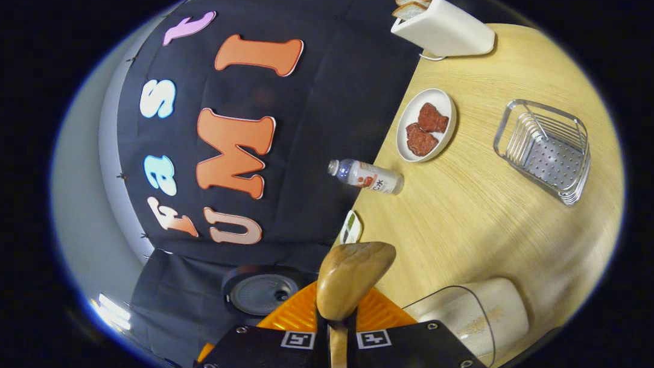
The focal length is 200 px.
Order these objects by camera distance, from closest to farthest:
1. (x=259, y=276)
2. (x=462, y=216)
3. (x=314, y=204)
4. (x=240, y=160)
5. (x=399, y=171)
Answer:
1. (x=462, y=216)
2. (x=259, y=276)
3. (x=399, y=171)
4. (x=240, y=160)
5. (x=314, y=204)

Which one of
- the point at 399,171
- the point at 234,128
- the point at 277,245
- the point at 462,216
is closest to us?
the point at 462,216

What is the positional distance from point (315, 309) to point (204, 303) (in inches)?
50.56

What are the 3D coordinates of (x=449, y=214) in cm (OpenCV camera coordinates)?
(21.9, 6.0, 29.1)

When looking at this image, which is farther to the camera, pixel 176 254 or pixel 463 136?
pixel 176 254

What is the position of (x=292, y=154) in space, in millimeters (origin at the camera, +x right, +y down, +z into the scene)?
(-122, -121, 671)

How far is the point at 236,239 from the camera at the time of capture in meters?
0.921

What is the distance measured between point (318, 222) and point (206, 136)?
0.644 meters

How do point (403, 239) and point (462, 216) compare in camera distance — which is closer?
point (462, 216)

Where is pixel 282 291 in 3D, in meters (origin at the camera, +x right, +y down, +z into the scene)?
(-0.129, 0.338, 0.448)

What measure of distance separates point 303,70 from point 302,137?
0.858 ft

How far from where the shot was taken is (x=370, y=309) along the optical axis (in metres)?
0.087

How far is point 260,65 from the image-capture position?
48.1 centimetres

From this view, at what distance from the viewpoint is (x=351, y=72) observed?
510mm

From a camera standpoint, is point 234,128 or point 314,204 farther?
point 314,204

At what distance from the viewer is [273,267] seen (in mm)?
432

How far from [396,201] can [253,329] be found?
477 millimetres

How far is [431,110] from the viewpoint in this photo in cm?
37.3

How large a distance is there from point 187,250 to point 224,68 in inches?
43.29

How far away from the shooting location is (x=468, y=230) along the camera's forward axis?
237mm

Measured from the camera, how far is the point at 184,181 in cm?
69.7

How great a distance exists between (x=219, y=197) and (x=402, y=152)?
751 millimetres

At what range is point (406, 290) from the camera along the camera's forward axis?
329mm
